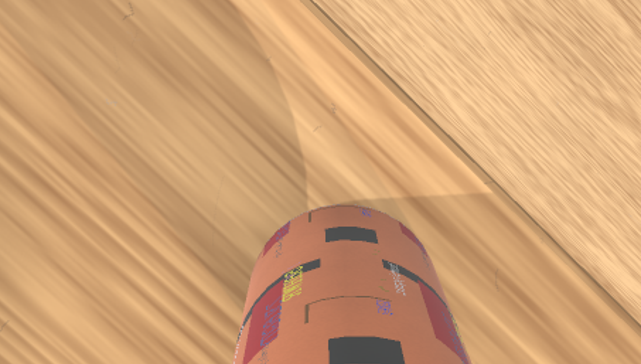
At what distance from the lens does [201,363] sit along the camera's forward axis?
0.30 meters

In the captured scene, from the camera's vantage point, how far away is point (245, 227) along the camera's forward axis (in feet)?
0.95

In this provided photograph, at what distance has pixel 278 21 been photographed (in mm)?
280

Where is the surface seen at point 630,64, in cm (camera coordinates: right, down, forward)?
(27.7, -10.5, 93.0)

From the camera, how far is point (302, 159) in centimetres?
28.7

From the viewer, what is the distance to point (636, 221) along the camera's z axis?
960mm

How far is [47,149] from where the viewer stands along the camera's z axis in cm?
28.6

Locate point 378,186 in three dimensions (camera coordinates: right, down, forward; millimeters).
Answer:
(16, 1, 289)

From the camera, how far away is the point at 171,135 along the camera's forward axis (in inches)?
11.25

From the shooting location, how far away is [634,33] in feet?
3.03

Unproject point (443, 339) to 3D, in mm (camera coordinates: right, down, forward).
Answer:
(24, 30, 199)

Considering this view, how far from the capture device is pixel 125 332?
11.70 inches
